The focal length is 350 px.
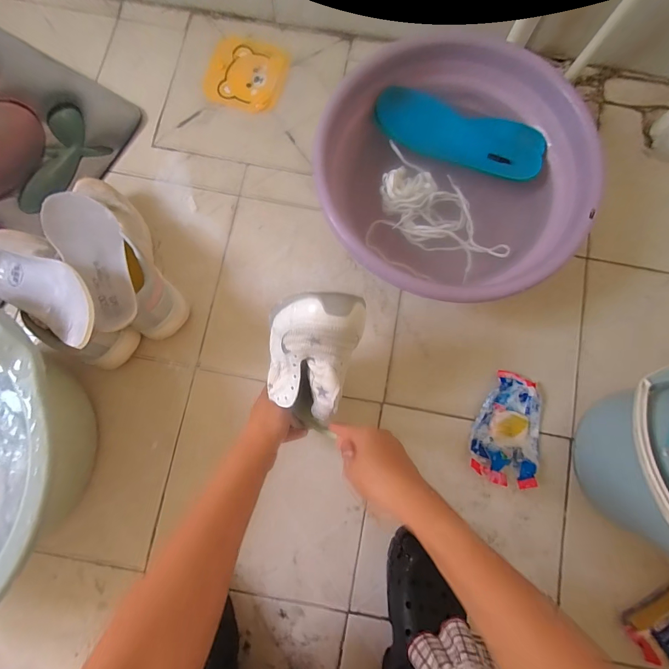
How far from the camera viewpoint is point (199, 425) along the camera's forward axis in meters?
0.548

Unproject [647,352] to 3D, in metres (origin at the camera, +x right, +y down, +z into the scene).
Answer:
(0.504, 0.030, 0.565)

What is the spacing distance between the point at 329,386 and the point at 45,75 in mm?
748

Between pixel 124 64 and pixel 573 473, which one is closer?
pixel 573 473

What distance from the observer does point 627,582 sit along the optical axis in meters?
0.513

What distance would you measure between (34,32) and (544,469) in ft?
3.742

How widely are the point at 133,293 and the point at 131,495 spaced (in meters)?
0.307

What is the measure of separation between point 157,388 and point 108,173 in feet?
1.241

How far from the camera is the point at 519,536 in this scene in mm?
526

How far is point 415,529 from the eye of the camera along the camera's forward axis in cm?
30.7

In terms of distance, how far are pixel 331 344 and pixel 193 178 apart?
443 millimetres

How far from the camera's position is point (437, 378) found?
56.4cm

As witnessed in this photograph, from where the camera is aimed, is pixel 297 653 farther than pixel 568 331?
No

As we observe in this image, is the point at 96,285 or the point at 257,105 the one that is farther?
the point at 257,105

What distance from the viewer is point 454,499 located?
532mm

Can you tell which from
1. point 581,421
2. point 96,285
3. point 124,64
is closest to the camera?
point 96,285

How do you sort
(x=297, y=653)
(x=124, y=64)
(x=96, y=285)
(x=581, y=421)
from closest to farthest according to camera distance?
(x=96, y=285)
(x=297, y=653)
(x=581, y=421)
(x=124, y=64)

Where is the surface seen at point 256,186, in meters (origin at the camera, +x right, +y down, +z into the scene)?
(-0.135, -0.254, 0.604)

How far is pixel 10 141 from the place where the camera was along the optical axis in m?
0.592

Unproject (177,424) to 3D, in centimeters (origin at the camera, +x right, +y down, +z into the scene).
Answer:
(-24.3, 14.0, 54.3)

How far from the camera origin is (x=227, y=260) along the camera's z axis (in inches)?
22.80

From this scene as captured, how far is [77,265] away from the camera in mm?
453

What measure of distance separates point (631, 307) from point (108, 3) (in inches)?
42.62
